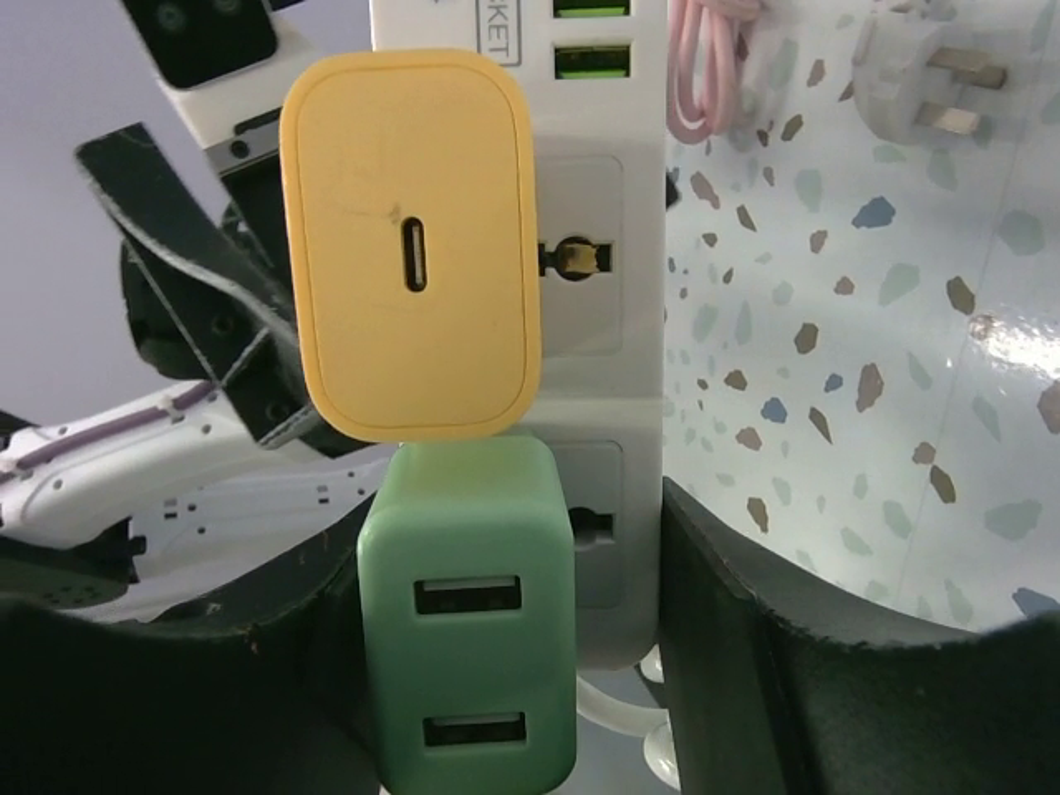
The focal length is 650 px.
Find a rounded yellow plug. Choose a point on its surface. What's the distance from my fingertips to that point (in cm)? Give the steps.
Where the fingertips would meet: pixel (537, 486), depth: about 14.9 cm
Rounded yellow plug: pixel (413, 249), depth: about 7.9 cm
Forward = object depth - fingertip depth = 7.9 - 14.9 = -7.0 cm
Right of the fingertips: about -1.4 cm
Down from the fingertips: about -3.7 cm
Total distance = sqrt(forward^2 + right^2 + down^2) = sqrt((-7.0)^2 + (-1.4)^2 + (-3.7)^2) = 8.0 cm
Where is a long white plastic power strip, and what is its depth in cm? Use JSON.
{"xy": [605, 332], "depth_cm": 10.6}
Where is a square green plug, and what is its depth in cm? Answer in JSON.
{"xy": [469, 613], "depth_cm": 8.2}
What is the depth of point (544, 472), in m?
0.09
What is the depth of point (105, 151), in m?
0.18
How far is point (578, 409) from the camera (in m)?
0.11
